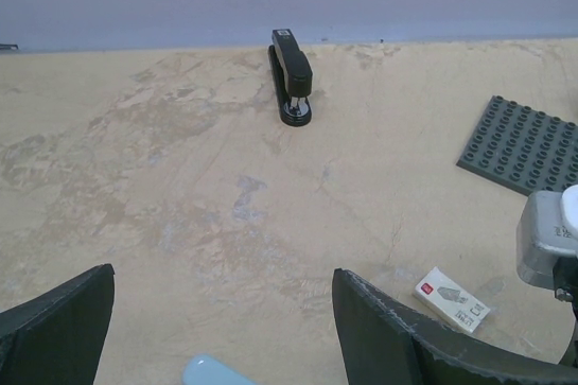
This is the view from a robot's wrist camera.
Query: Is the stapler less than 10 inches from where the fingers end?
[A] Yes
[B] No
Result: [B] No
